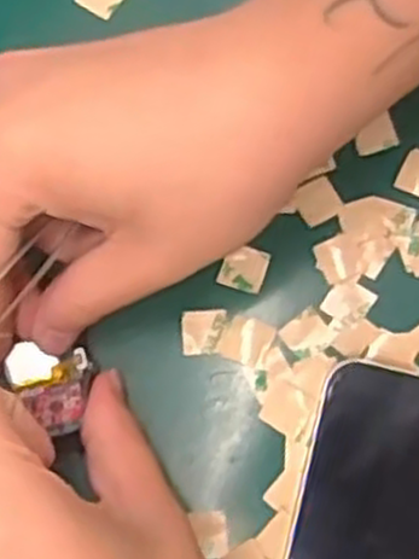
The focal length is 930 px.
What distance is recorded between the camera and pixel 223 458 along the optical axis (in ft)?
1.018

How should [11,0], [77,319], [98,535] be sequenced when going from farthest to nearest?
[11,0] → [77,319] → [98,535]

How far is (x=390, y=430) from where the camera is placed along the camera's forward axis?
0.301 m

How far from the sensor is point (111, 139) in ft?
0.807

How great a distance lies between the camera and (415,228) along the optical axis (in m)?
0.323

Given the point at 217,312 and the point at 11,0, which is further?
the point at 11,0

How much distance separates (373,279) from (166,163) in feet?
0.340

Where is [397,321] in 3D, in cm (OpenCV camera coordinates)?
(6.5, 1.5, 31.7)

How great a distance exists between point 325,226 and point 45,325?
0.102 metres

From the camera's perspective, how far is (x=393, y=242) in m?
0.323

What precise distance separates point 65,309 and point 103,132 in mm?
68

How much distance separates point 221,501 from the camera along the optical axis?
30.6 cm

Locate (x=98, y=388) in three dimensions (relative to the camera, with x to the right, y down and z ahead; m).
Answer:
(-0.035, 0.035, 0.303)

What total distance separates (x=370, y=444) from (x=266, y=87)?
4.84 inches

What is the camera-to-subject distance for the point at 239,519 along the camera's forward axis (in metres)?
0.303

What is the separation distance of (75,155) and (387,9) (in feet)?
0.313

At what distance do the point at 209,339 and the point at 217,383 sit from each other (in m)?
0.015

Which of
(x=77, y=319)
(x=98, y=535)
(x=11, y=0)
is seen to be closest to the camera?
(x=98, y=535)

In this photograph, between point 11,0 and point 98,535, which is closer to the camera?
point 98,535

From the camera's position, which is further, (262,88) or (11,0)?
(11,0)

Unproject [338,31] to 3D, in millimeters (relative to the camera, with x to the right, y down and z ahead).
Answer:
(36, -69, 254)

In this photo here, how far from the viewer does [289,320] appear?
1.045 feet

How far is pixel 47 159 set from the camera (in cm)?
24.5
